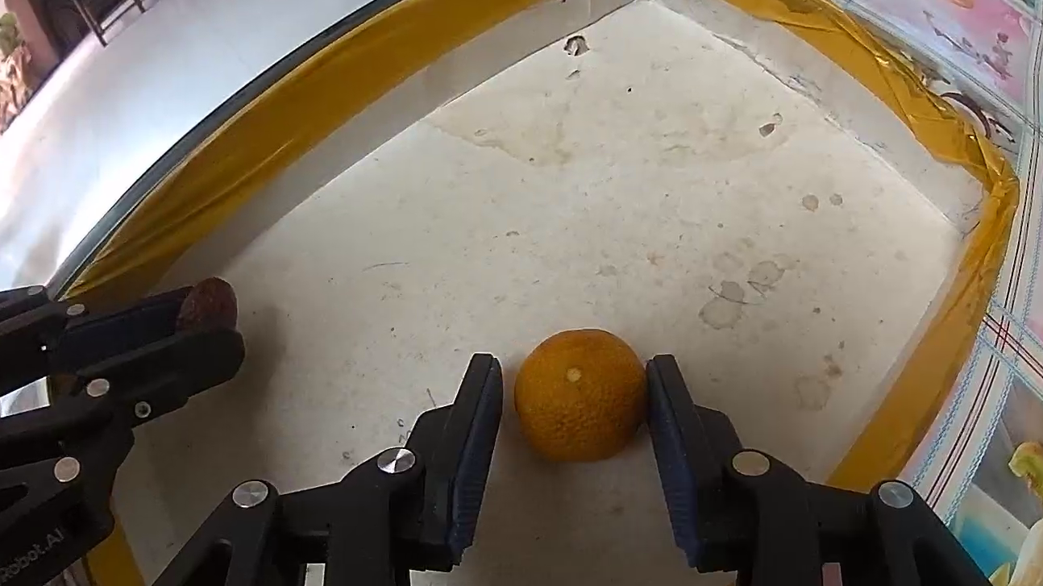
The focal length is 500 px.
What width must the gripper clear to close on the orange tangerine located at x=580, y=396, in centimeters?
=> 3
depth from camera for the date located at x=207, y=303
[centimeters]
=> 12
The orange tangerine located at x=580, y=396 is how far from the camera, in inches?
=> 4
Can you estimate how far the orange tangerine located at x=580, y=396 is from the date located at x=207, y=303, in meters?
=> 0.11
